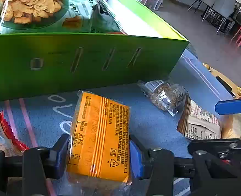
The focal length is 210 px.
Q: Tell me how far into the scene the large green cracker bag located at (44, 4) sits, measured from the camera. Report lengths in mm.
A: It's about 152 mm away.
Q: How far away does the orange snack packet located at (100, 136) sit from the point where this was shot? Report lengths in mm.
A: Estimated at 133 mm.
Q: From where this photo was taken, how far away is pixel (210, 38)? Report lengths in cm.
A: 305.4 cm, roughly.
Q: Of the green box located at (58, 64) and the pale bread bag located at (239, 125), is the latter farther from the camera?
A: Yes
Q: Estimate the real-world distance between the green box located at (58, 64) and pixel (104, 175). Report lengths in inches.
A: Best guess: 4.1 in.
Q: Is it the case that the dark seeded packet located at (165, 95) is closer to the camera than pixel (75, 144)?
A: No
